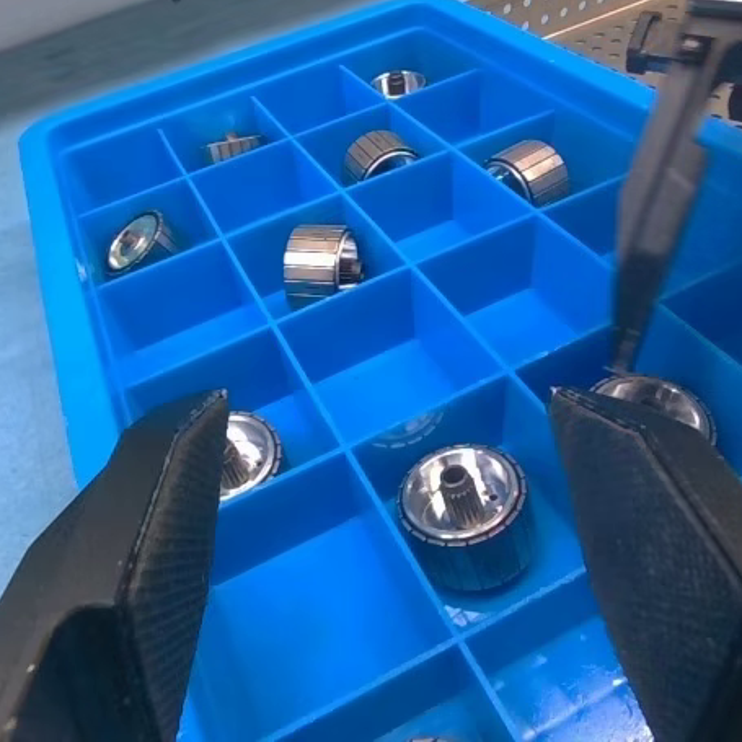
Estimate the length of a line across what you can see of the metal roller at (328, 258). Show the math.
Actual span ≈ 2.9 cm
Edge pixels: (283, 270), (357, 251)
Span in the image = sqrt((357 - 283)^2 + (270 - 251)^2) = 76 px
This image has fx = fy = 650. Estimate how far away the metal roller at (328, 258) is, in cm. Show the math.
Distance = focal length * actual span / span in the image = 650 * 2.9 / 76 = 24.8 cm
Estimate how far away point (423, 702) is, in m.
0.147
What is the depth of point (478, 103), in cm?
31.7
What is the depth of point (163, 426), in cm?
8.3
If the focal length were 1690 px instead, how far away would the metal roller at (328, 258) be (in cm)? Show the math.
Distance = focal length * actual span / span in the image = 1690 * 2.9 / 76 = 64.5 cm
